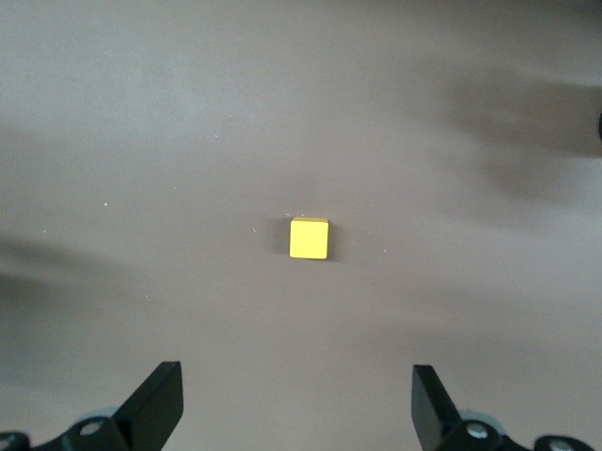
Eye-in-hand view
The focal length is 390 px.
Do you know how far the fingertips are from the block in millimeters? Tell me briefly. Measured at the fingertips, my distance to the block is 366 mm.
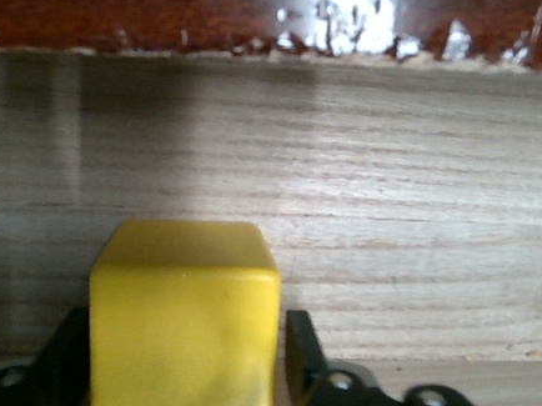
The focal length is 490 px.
Do you know how far the fingertips are from the block at (182, 331) in millimeters? Tell me briefly. Measured at the fingertips, my distance to the block at (182, 331) is 42 mm.
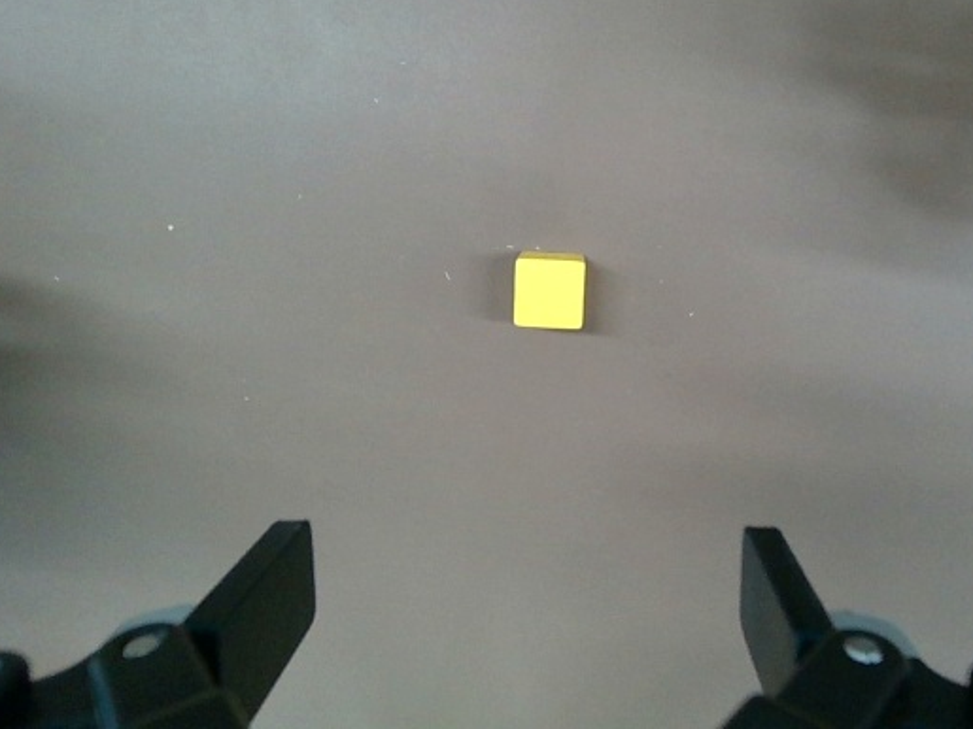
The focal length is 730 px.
Do you know how far the fingertips are from the block in millimeters? Tell me briefly. Measured at the fingertips, my distance to the block is 366 mm.
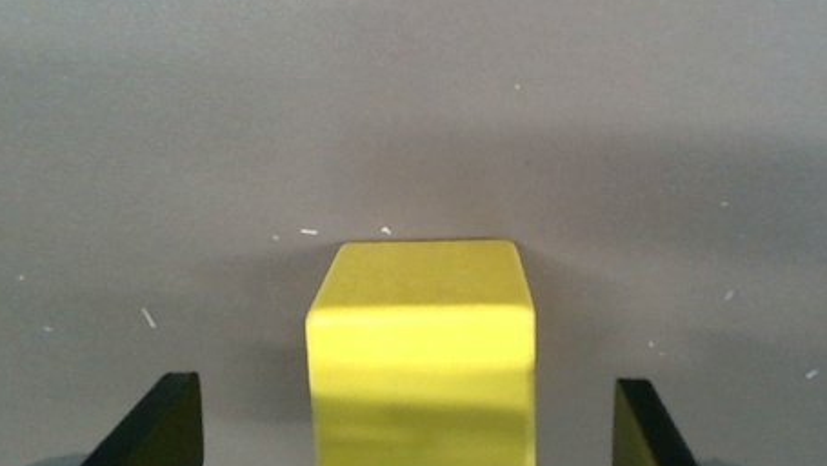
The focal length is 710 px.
Do you know how far the fingertips are from the yellow block at (422, 375) in millimeters? Tell me briefly. Measured at the fingertips, my distance to the yellow block at (422, 375) is 11 mm.
